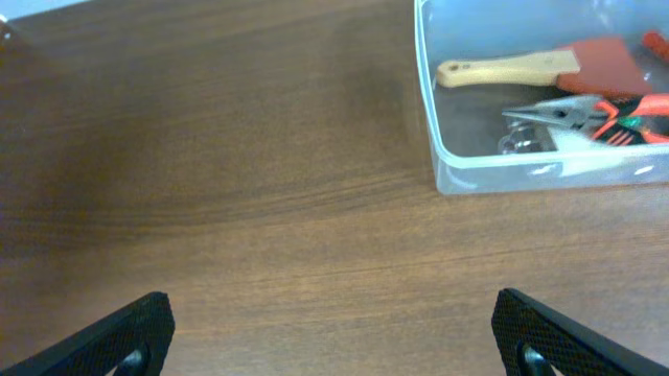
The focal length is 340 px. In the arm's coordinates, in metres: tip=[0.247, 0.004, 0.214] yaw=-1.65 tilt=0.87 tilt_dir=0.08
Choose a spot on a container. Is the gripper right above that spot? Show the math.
Container: at (473, 29)
Spot straight below the gripper: (379, 324)
Offset right in the image ≈ 0.111 m
Offset up in the image ≈ 0.287 m
Image right, in the arm's axes = (cos(yaw), sin(yaw)) = (cos(-1.65), sin(-1.65)) = (-0.079, -0.997)
Image up, in the arm's axes = (-sin(yaw), cos(yaw)) = (0.997, -0.079)
Move = offset right × image right + offset up × image up = 0.111 × (-0.079, -0.997) + 0.287 × (0.997, -0.079) = (0.277, -0.133) m
Goal = tip + move = (0.247, 0.004) + (0.277, -0.133) = (0.524, -0.129) m
Distance to move = √(0.277² + (-0.133)²) = 0.307 m
Lined up (within 0.02 m)? 0.307 ≥ 0.02, so no
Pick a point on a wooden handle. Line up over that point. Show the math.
Wooden handle: at (535, 68)
Spot straight below the gripper: (379, 324)
Offset right in the image ≈ 0.163 m
Offset up in the image ≈ 0.235 m
Image right, in the arm's axes = (cos(yaw), sin(yaw)) = (cos(-1.65), sin(-1.65)) = (-0.079, -0.997)
Image up, in the arm's axes = (-sin(yaw), cos(yaw)) = (0.997, -0.079)
Move = offset right × image right + offset up × image up = 0.163 × (-0.079, -0.997) + 0.235 × (0.997, -0.079) = (0.221, -0.181) m
Goal = tip + move = (0.247, 0.004) + (0.221, -0.181) = (0.468, -0.177) m
Distance to move = √(0.221² + (-0.181)²) = 0.286 m
Lined up already (within 0.02 m)? 0.286 ≥ 0.02, so no
